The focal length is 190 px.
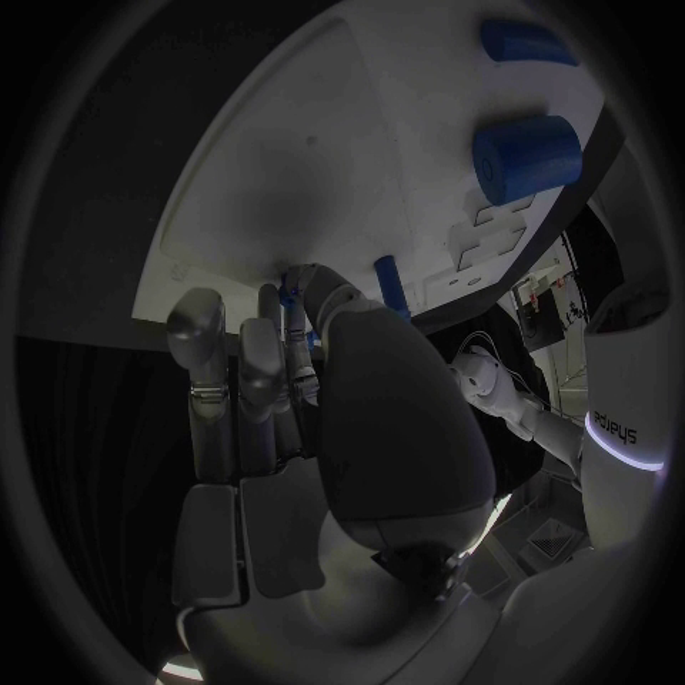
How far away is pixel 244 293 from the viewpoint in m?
0.15

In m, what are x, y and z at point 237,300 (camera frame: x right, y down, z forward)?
(-0.087, -0.029, 0.152)

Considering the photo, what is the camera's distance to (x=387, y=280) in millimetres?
128

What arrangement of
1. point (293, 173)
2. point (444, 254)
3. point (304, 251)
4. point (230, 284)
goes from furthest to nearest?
point (444, 254)
point (230, 284)
point (304, 251)
point (293, 173)

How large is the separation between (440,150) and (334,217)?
0.06 meters

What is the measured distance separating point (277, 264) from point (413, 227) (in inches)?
3.87

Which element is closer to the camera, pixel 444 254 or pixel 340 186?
pixel 340 186

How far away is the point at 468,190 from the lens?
3.75 inches

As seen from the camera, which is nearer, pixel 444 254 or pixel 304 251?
pixel 304 251

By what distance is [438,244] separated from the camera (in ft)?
0.50

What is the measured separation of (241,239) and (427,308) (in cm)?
33.3

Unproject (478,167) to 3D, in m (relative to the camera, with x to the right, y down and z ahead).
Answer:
(0.073, -0.073, 0.068)

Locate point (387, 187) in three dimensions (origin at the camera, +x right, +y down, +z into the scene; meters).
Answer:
(0.023, -0.058, 0.077)

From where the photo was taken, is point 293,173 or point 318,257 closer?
point 293,173

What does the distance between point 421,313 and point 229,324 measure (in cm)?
34.4

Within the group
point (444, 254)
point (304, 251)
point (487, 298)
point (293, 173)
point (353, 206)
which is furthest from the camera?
point (487, 298)

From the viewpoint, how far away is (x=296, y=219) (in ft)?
0.26

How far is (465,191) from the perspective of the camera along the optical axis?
96mm

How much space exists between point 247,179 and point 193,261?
0.05 metres

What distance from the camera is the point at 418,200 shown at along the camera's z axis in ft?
0.34

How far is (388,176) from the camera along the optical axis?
7.1cm

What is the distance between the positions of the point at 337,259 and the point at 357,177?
0.170 feet

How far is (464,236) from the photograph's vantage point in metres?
0.12
